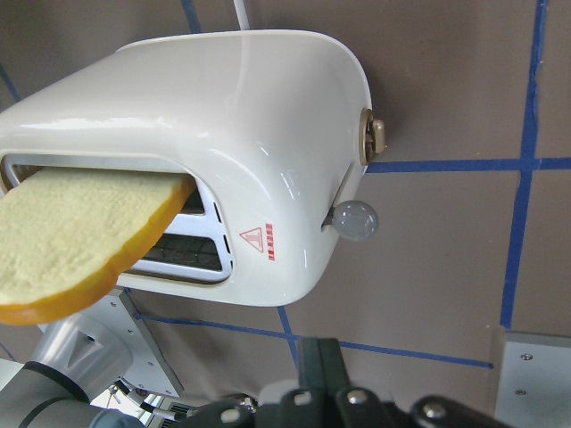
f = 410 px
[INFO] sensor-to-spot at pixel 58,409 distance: 542 mm
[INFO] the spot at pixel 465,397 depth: 488 mm
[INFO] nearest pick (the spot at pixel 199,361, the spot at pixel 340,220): the spot at pixel 340,220
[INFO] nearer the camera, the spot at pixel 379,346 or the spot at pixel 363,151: the spot at pixel 363,151
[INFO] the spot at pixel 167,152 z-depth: 196 mm
